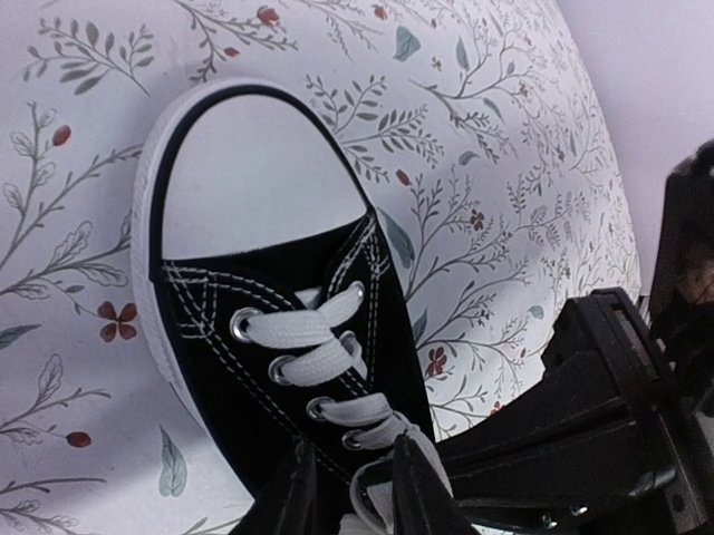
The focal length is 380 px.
The spot at pixel (608, 125) closer than 80 centimetres to the lens? -> Yes
How far apart are the floral-printed tablecloth seen at (480, 123) and the white rubber toe cap seen at (250, 168) in real space, point to point? Reply in plain English. -> 19.1 centimetres or so.
Measure the black canvas low-top sneaker seen at (230, 292) to the spot at pixel (441, 507), straight line. Reply in plain English. -> Somewhere around 6.7 centimetres.
